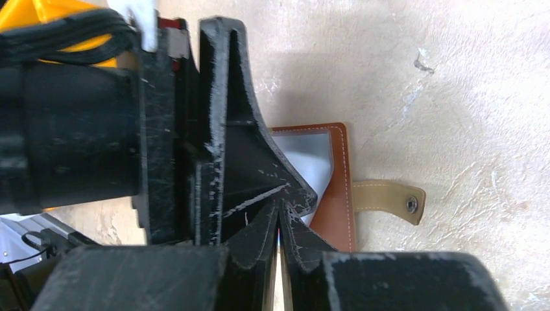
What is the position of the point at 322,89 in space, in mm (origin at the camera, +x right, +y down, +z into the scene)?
(30, -49, 197)

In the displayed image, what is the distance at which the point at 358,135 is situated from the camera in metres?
0.190

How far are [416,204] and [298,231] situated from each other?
0.115m

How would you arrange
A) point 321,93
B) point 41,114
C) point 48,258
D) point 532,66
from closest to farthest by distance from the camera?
point 41,114, point 532,66, point 321,93, point 48,258

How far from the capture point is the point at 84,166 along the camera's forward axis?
9.8 centimetres

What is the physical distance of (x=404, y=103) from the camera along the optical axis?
0.567 ft

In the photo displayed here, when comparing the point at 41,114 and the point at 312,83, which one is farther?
the point at 312,83

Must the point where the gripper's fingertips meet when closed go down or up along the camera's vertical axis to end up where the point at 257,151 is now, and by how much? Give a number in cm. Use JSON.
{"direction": "up", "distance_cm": 3.0}

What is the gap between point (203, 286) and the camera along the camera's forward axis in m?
0.031

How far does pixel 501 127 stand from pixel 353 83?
0.282 feet

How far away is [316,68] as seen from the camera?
0.644 ft

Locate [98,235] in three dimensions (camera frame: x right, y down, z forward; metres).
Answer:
(-0.253, 0.106, 0.389)

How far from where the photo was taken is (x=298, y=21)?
198 mm

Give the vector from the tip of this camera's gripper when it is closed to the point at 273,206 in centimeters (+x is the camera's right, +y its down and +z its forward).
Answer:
(-0.1, -0.5, -1.9)

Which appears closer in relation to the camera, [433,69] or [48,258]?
[433,69]

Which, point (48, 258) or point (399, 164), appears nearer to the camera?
point (399, 164)

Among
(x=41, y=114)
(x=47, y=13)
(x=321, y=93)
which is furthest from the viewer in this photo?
(x=47, y=13)

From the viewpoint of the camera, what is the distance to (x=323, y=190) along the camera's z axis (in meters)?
0.193

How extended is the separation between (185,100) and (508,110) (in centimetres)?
16.5

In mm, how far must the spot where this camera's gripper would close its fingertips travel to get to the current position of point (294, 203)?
18

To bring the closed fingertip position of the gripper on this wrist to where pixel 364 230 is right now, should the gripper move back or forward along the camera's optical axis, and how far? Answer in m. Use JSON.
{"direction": "forward", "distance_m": 0.051}

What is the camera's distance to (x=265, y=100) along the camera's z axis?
221mm

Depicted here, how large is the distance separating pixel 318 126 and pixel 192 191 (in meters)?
0.114

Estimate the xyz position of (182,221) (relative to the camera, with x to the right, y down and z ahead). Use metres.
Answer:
(-0.042, 0.026, 0.120)

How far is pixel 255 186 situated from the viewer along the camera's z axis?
0.141m

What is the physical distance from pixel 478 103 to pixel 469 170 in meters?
0.038

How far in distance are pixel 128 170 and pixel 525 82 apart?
19.3 centimetres
